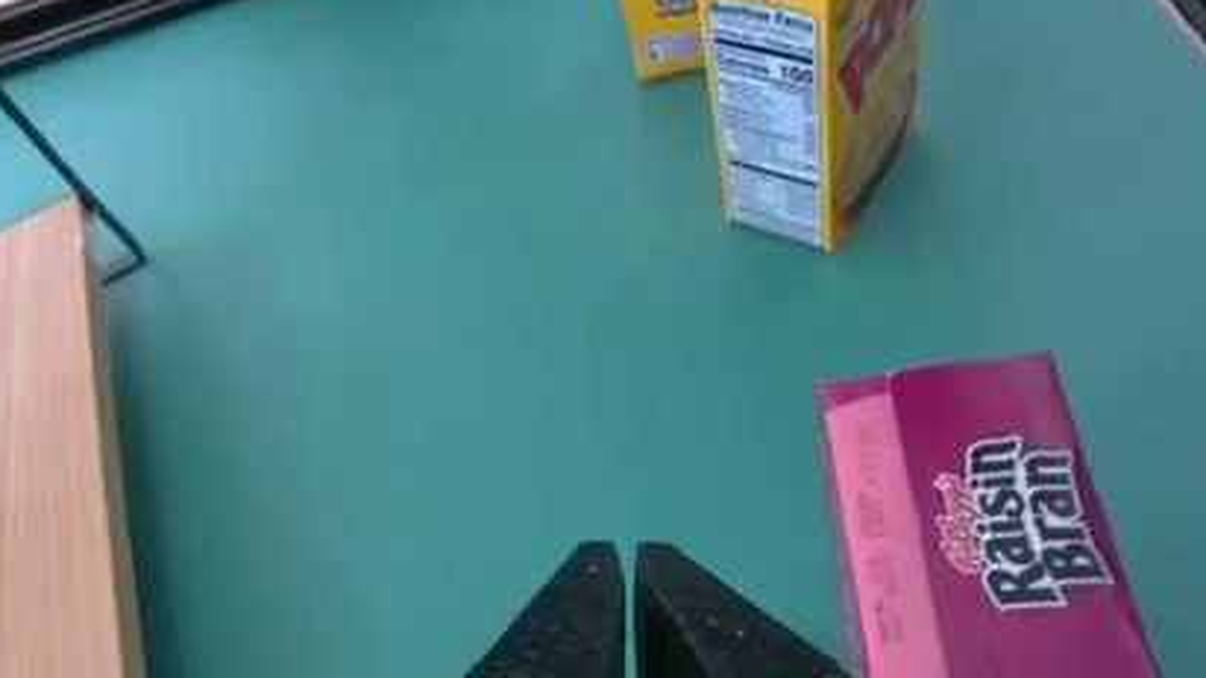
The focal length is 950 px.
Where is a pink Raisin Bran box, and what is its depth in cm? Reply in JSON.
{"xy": [1005, 647], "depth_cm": 13.9}
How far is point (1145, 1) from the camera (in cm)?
36.5
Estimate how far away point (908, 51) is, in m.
0.320
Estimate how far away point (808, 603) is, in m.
0.274
